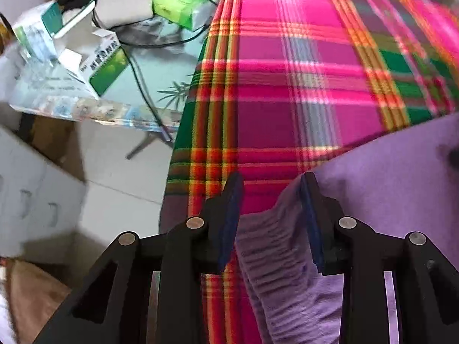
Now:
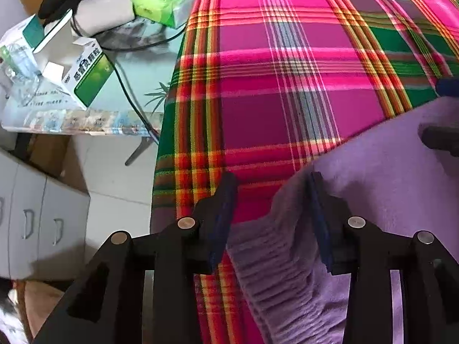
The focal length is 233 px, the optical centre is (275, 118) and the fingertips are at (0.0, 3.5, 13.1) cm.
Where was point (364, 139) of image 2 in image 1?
[363, 149]
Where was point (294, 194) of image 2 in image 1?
[295, 193]
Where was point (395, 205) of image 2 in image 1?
[386, 210]
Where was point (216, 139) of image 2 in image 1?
[230, 138]
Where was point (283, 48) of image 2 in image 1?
[297, 61]
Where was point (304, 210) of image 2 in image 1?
[303, 207]
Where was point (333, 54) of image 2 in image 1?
[343, 71]
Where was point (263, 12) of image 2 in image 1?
[280, 25]
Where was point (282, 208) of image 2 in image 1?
[284, 204]
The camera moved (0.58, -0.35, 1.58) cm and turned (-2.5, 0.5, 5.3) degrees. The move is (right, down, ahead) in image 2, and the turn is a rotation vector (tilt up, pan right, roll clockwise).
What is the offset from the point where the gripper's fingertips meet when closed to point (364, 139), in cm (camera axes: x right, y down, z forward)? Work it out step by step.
In image 1: (363, 149)
Lens distortion: small
Without the rotation = (363, 149) rotated by (2.5, -0.5, -5.3) degrees = (362, 131)
Disparity in y = 131 − 139 = -8 px, too small to triangulate
Depth ≈ 13.7 cm
Right of the camera ≈ 5.5 cm
Down from the camera ≈ 1.3 cm
From the fingertips = (right, down, depth) − fingertips = (5.5, 1.3, 13.7) − (0.0, 3.5, 13.1) = (5.5, -2.2, 0.6) cm
Between the fingers? no
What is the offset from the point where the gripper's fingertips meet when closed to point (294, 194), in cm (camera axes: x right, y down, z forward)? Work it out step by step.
In image 1: (295, 193)
Lens distortion: too large to triangulate
Depth ≈ 11.7 cm
Right of the camera ≈ 1.0 cm
Down from the camera ≈ 4.0 cm
From the fingertips = (right, down, depth) − fingertips = (1.0, 4.0, 11.7) − (0.0, 3.5, 13.1) = (1.0, 0.5, -1.4) cm
Between the fingers? yes
